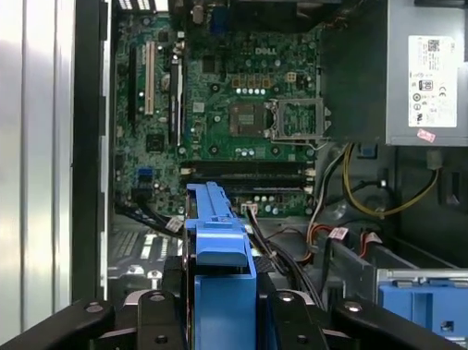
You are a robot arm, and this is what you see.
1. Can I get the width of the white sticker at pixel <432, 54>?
4.2 cm
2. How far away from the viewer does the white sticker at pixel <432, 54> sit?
31.0 cm
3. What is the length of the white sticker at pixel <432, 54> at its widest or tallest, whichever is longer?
7.8 cm
